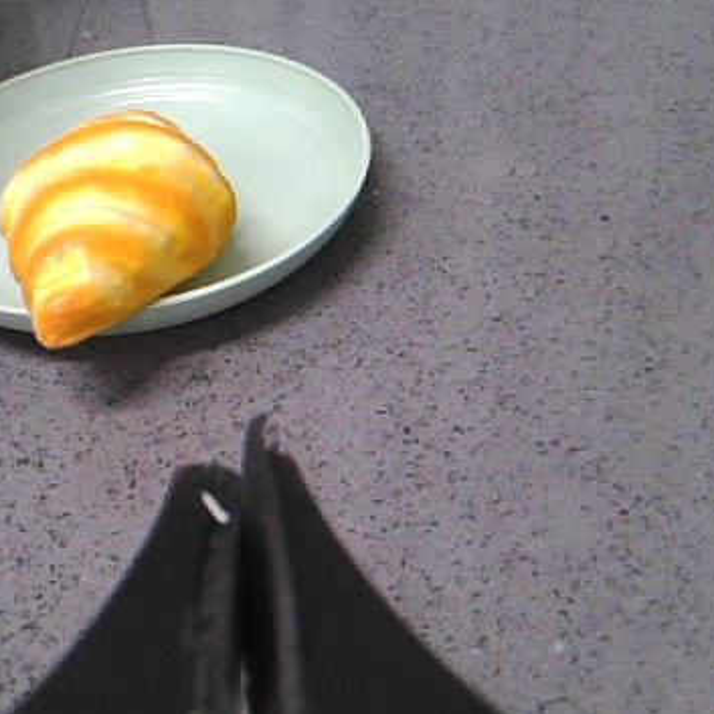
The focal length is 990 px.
the bread est. width (cm)	7.6
